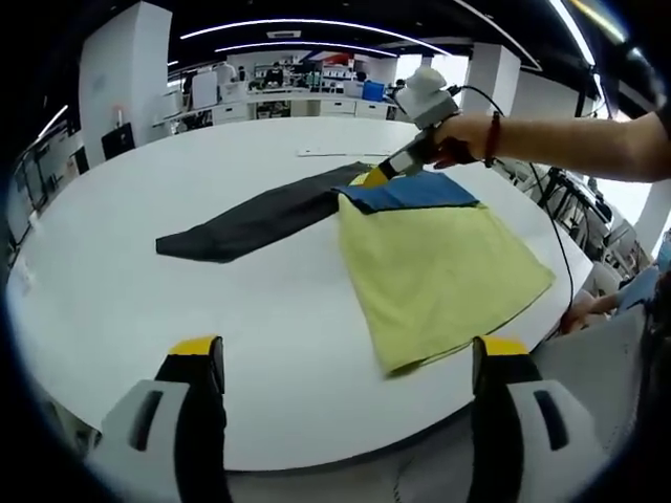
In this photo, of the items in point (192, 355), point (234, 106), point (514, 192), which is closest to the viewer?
point (192, 355)

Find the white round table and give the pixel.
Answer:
[157, 304]

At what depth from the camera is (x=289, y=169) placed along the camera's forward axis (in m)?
0.463

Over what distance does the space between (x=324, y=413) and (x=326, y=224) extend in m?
0.248

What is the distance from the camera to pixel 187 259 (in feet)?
0.809

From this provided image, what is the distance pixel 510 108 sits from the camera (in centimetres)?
278.2

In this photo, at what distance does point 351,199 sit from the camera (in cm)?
35.4

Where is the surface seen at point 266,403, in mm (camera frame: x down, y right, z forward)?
(129, -65, 141)

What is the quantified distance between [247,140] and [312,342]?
67.8 cm

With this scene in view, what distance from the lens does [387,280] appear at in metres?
0.251

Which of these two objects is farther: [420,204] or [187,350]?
[420,204]

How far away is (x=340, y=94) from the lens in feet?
7.879

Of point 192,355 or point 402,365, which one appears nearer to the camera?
point 192,355

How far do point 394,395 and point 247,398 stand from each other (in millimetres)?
126

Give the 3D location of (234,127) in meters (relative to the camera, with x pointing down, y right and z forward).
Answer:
(-0.529, -0.489, 0.779)

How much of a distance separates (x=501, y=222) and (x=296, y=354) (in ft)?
1.490

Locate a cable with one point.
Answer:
(563, 252)

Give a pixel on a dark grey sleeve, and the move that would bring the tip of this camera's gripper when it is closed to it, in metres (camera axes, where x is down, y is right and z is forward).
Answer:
[261,218], offset (-0.095, -0.125, 0.194)

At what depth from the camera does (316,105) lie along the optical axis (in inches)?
85.41

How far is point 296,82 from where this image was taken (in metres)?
4.467
